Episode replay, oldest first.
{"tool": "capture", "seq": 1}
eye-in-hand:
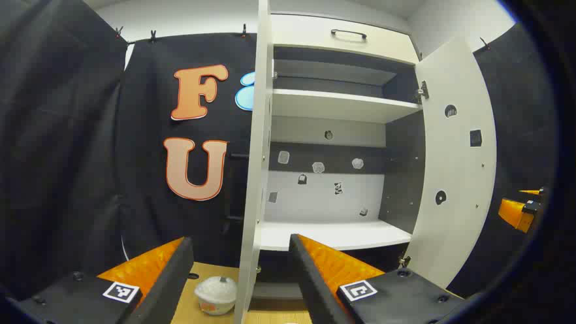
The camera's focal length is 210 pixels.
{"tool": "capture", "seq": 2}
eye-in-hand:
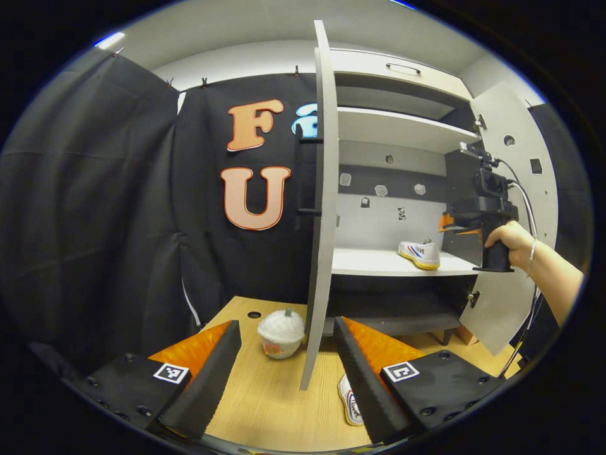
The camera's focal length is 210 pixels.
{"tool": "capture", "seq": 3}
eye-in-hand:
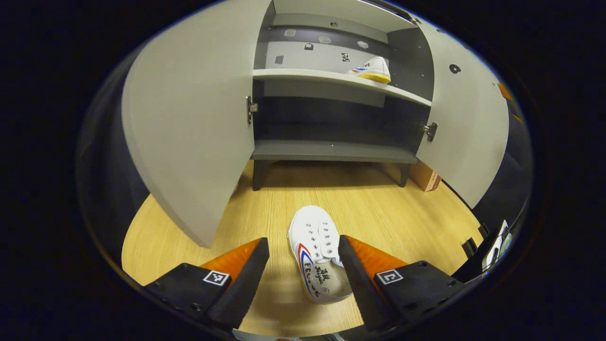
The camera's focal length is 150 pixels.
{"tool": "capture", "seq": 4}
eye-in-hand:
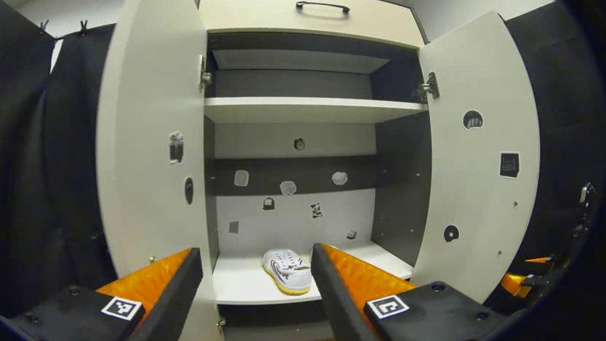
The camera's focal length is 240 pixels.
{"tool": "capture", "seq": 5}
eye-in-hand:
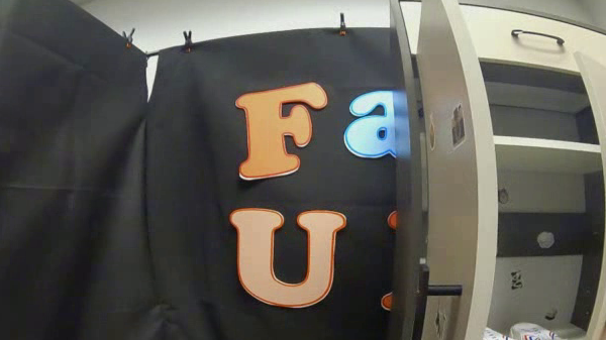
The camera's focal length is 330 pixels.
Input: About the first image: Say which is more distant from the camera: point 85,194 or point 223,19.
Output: point 223,19
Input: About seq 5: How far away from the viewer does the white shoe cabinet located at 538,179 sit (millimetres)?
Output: 626 mm
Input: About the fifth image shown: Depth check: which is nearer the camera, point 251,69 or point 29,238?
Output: point 29,238
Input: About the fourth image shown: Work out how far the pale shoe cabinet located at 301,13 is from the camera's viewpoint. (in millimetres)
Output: 387 mm
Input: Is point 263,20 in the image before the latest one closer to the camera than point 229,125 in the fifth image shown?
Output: yep
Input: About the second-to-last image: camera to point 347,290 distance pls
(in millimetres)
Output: 100 mm
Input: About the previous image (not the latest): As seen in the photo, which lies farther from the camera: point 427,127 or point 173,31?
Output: point 427,127
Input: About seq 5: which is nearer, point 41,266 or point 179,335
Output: point 41,266
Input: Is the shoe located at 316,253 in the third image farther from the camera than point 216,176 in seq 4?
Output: nope
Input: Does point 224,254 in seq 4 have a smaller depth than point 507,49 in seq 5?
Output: nope
